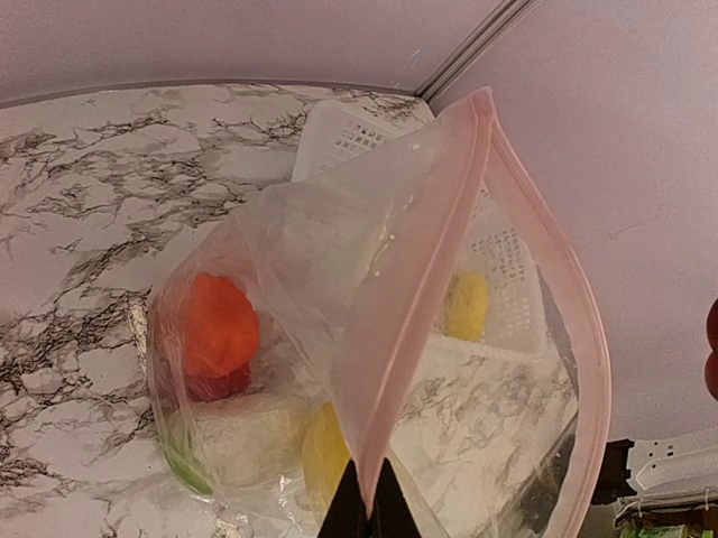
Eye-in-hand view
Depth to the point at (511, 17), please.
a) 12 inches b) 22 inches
b
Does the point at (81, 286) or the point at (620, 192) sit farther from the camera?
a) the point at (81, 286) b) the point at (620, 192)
b
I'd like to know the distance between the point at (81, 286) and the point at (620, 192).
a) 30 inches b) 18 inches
a
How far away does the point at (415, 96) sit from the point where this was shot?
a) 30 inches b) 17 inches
a
